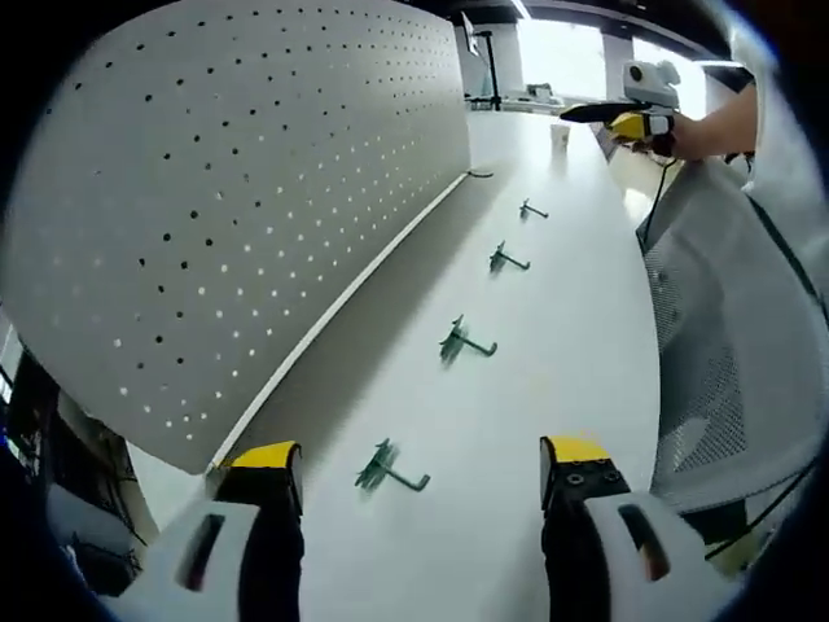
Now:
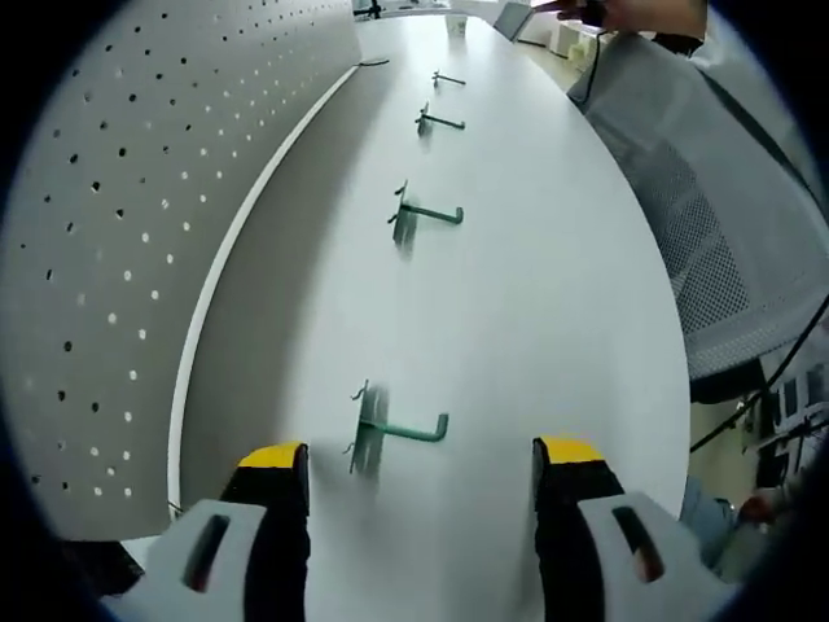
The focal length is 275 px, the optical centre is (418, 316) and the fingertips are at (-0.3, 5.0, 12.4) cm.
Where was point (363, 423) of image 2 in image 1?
[375, 462]
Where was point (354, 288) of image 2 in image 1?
[403, 380]
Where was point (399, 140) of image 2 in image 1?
[473, 272]
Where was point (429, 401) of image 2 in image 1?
[423, 465]
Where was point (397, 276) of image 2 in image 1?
[433, 382]
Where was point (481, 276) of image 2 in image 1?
[491, 397]
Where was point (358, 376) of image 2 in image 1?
[385, 434]
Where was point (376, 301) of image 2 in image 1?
[414, 393]
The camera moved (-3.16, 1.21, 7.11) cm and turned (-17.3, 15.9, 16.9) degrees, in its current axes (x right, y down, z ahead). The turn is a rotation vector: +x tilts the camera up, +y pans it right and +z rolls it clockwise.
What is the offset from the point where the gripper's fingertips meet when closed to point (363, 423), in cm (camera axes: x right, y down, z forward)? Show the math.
In image 1: (375, 462)
Lens distortion: too large to triangulate
Estimated depth ≈ 12.7 cm
Right of the camera ≈ -2.7 cm
Down from the camera ≈ 5.3 cm
Offset = (right, down, depth) − fingertips = (-2.7, 5.3, 12.7) − (-0.3, 5.0, 12.4) = (-2.4, 0.3, 0.3) cm
Between the fingers? maybe
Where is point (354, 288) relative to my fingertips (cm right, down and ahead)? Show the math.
In image 1: (403, 380)
Lens distortion: too large to triangulate
Estimated depth ≈ 15.7 cm
Right of the camera = (x − centre x) × depth ÷ focal length = (354 − 418) × 15.7 ÷ 275 = -3.7 cm
Down from the camera = (y − centre y) × depth ÷ focal length = (288 − 316) × 15.7 ÷ 275 = -1.6 cm
Offset = (right, down, depth) − fingertips = (-3.7, -1.6, 15.7) − (-0.3, 5.0, 12.4) = (-3.4, -6.6, 3.3) cm
Between the fingers? no
